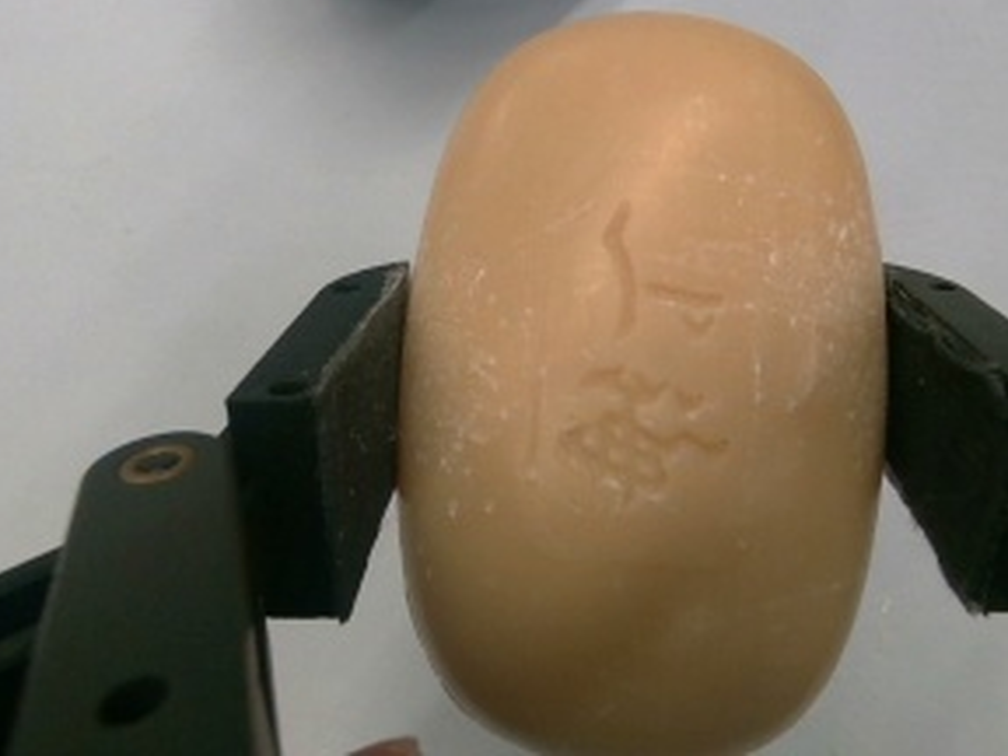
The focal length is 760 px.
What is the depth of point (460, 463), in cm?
7.9
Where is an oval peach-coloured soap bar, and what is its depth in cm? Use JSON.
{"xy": [645, 348], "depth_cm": 7.6}
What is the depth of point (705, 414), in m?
0.076
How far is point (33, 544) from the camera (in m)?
0.180
